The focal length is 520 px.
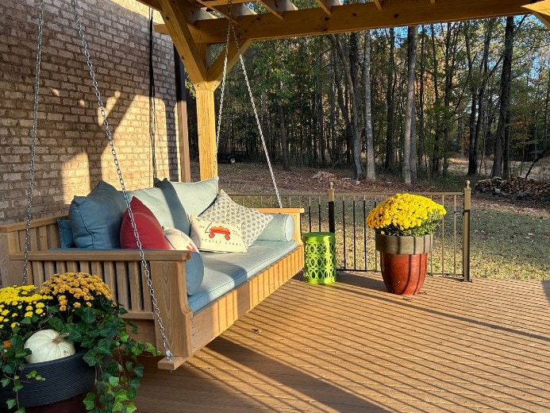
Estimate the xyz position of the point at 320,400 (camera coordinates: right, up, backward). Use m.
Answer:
(0.23, -0.97, -2.58)

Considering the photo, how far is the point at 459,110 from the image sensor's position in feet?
55.2

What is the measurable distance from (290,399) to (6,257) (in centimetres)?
172

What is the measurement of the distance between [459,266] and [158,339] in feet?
14.0

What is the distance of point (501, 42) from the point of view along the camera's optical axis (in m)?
17.4

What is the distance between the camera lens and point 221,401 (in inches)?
103

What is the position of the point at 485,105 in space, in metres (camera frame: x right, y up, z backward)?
(7.81, 3.76, -18.88)

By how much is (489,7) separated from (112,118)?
374 centimetres

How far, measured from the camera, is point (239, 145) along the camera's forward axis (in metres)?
18.9

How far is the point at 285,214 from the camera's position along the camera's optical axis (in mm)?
4429

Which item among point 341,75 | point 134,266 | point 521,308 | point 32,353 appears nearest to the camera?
point 32,353

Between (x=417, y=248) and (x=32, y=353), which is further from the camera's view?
(x=417, y=248)

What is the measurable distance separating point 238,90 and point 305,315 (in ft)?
43.4

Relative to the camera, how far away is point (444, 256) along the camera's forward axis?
6.51 m

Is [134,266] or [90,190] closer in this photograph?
[134,266]

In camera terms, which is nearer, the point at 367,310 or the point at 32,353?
the point at 32,353

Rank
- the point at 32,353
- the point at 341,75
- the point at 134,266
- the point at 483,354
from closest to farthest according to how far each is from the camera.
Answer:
1. the point at 32,353
2. the point at 134,266
3. the point at 483,354
4. the point at 341,75

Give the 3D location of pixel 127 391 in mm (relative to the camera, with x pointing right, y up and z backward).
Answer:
(-572, -720, -2023)

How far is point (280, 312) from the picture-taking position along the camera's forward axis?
4056 mm

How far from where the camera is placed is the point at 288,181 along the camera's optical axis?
533 inches

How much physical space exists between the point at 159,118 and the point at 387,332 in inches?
153

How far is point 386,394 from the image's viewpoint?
2.61 metres

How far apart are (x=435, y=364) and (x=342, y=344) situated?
0.61 meters
